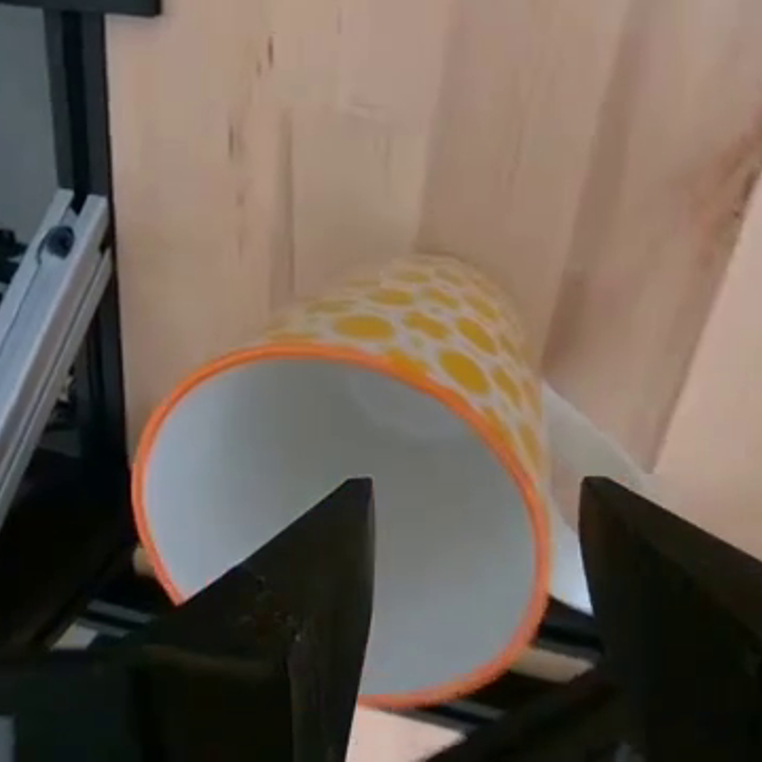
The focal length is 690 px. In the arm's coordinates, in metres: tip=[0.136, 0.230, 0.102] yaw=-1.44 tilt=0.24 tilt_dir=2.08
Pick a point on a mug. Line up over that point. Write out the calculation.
Mug: pixel (422, 358)
Where the gripper would land: (499, 443)
Gap right in the picture ≈ -0.015 m
Gap up in the picture ≈ 0.014 m
Picture right, in the arm's axes = (cos(yaw), sin(yaw)) = (cos(-1.44), sin(-1.44)) = (0.130, -0.991)
Picture up, in the arm's axes = (-sin(yaw), cos(yaw)) = (0.991, 0.130)
Move = gap right × picture right + gap up × picture up = -0.015 × (0.130, -0.991) + 0.014 × (0.991, 0.130) = (0.012, 0.017) m
New position = tip + move = (0.136, 0.230) + (0.012, 0.017) = (0.148, 0.247) m
Length of the move = √(0.012² + 0.017²) = 0.021 m
Lined up already (within 0.02 m)? 0.021 ≥ 0.02, so no
